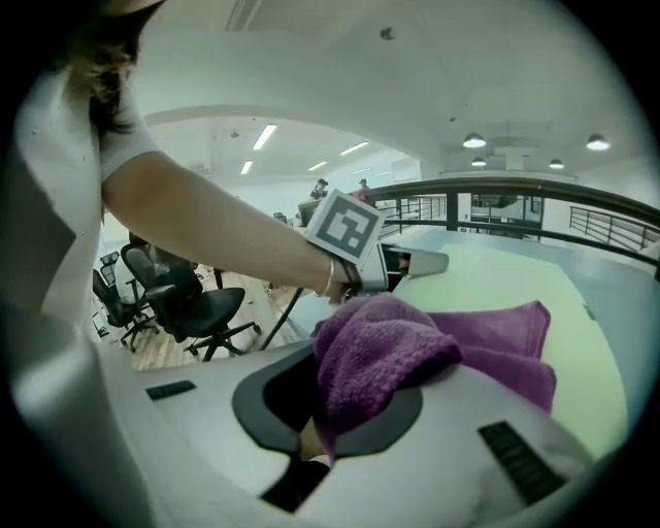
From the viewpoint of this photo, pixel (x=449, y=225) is 27.9 in away.
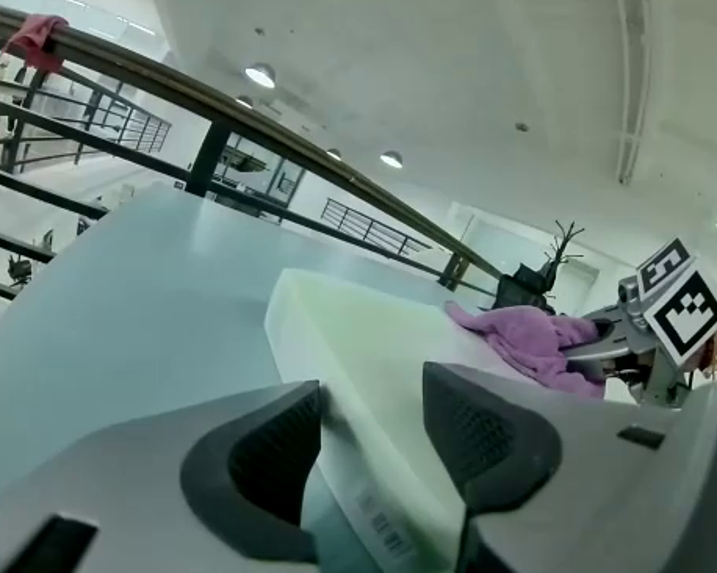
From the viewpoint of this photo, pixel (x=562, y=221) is 120.8 in away.
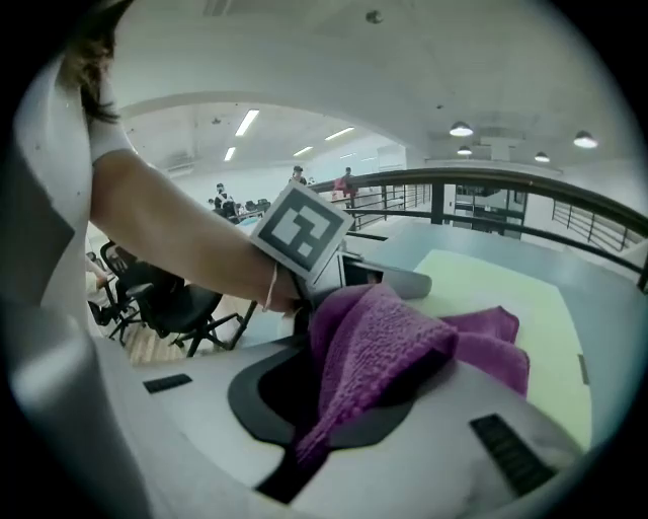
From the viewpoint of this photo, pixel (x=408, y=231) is 22.8 in away.
